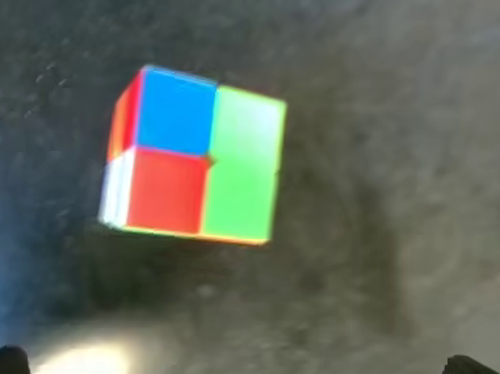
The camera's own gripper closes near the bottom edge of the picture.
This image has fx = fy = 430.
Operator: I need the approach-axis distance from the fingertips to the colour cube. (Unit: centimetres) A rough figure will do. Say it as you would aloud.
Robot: Six centimetres
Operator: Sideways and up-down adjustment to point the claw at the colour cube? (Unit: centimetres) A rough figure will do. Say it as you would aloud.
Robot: One centimetre to the left, four centimetres up
